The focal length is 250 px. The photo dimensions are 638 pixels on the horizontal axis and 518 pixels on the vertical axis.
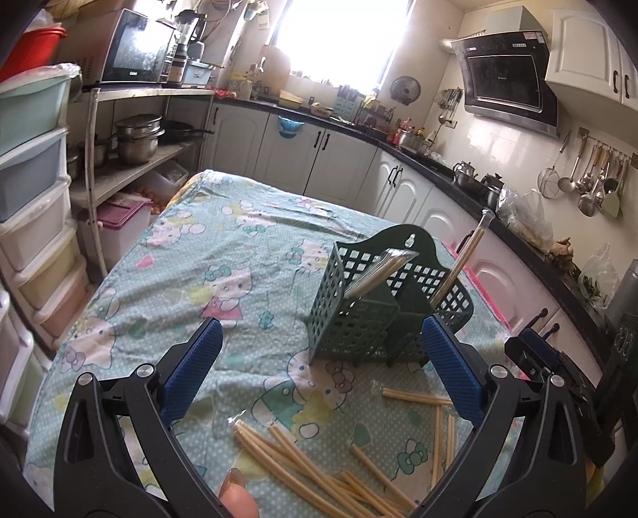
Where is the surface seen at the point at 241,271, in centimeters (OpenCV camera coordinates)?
(-11.2, 2.5, 34.6)

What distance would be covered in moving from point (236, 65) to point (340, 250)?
2.232 m

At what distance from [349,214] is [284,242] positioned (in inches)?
10.49

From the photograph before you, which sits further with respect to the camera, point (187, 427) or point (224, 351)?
point (224, 351)

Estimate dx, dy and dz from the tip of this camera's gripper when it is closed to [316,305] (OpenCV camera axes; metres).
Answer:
(-0.003, 0.026, 0.161)

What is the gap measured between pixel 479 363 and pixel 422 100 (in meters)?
2.545

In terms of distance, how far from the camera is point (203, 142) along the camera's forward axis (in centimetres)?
147.7

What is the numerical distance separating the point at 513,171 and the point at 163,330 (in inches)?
64.55

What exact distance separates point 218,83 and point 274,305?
78.70 inches

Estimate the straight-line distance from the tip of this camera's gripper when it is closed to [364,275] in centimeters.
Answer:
7.1

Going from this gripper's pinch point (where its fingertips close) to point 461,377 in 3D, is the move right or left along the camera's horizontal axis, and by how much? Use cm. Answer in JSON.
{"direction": "right", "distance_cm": 5.0}

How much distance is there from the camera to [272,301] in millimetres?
319

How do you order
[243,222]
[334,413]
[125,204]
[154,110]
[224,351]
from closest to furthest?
[334,413], [224,351], [243,222], [125,204], [154,110]

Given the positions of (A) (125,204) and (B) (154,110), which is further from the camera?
(B) (154,110)

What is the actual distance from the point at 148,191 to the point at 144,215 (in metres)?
0.324

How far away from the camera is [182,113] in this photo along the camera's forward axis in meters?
1.346

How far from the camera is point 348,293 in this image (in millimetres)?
212

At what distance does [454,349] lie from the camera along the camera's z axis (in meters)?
0.079

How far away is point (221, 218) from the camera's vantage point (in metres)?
0.442

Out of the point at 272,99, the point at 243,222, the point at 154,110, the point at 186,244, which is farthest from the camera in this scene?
the point at 272,99

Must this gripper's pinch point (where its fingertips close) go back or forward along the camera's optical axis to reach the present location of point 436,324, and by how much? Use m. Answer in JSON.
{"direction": "back", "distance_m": 0.034}

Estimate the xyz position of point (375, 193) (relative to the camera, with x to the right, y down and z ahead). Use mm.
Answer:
(385, -413, 1617)

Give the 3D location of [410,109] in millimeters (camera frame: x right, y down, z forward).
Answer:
(881, -1379, 1937)

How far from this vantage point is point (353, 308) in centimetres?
22.1

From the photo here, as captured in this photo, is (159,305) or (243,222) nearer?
(159,305)

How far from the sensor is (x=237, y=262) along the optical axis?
0.358 metres

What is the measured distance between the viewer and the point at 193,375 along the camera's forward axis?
7.7 centimetres
